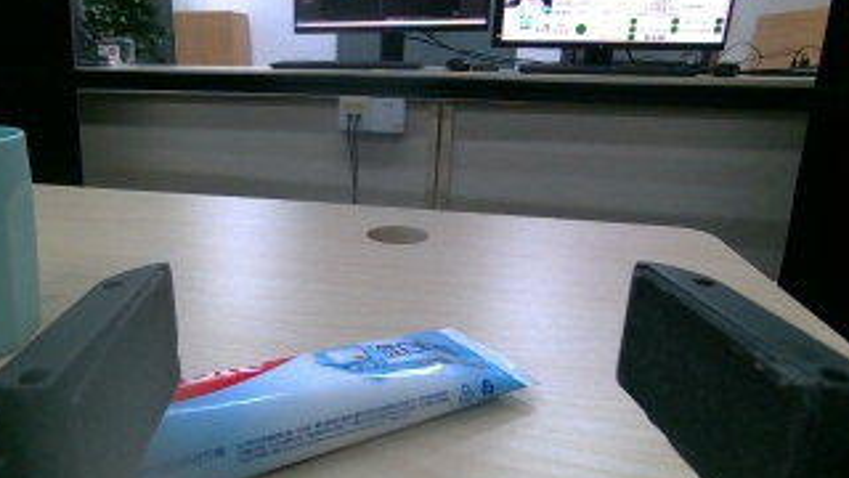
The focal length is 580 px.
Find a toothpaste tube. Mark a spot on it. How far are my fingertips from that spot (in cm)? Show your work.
Where the fingertips would meet: pixel (394, 290), depth ~ 11.2 cm
Toothpaste tube: pixel (261, 415), depth ~ 19.0 cm
Ahead = object depth - fingertip depth = 19.0 - 11.2 = 7.8 cm
Right of the fingertips ~ -3.8 cm
Down from the fingertips ~ 4.6 cm
Straight-line distance = sqrt(ahead**2 + right**2 + down**2) = sqrt(7.8**2 + (-3.8)**2 + 4.6**2) = 9.8 cm
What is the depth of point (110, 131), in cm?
162.1
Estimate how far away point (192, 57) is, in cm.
263.2
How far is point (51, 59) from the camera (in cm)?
134.7
